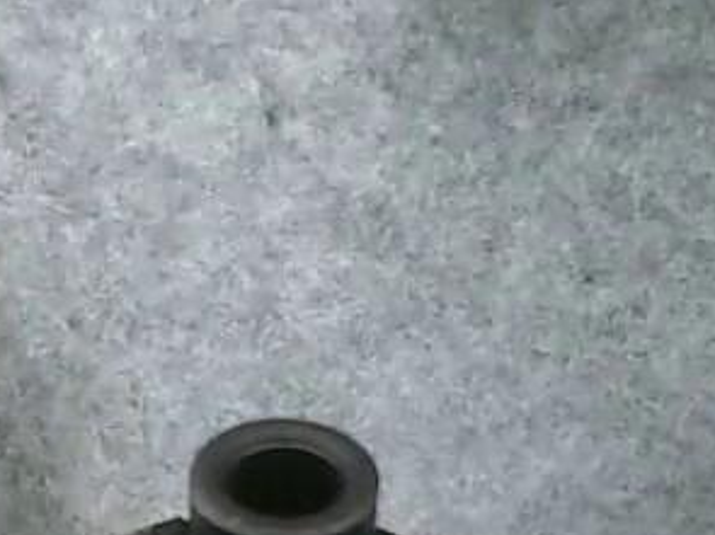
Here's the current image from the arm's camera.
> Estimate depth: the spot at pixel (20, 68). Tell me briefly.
Roughly 0.276m.
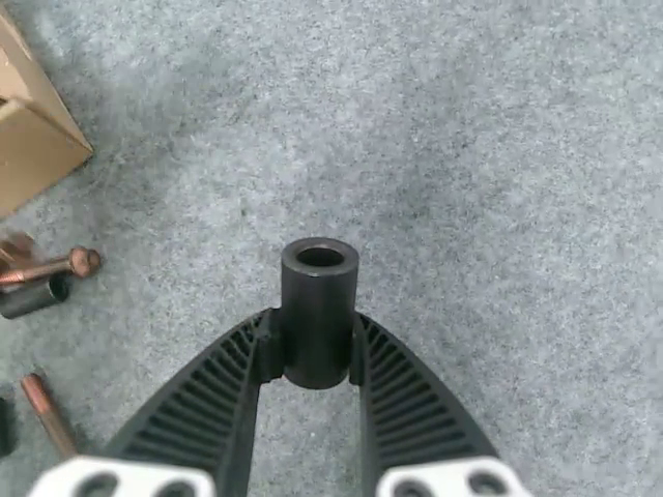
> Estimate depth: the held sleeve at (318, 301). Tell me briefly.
Roughly 0.116m.
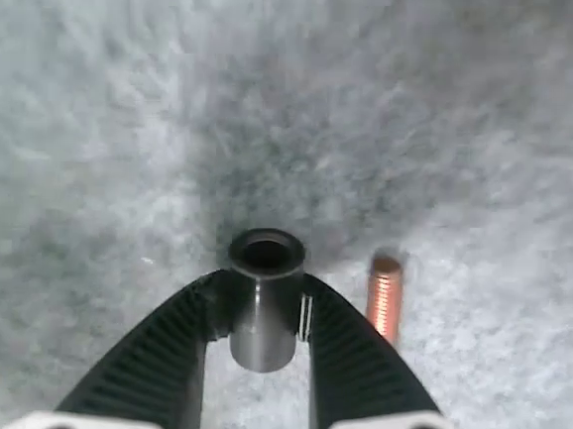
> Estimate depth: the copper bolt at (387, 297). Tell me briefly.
Roughly 0.127m.
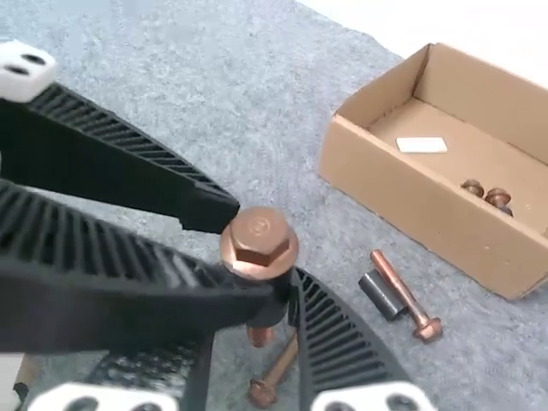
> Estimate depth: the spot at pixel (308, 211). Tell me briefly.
Roughly 0.329m.
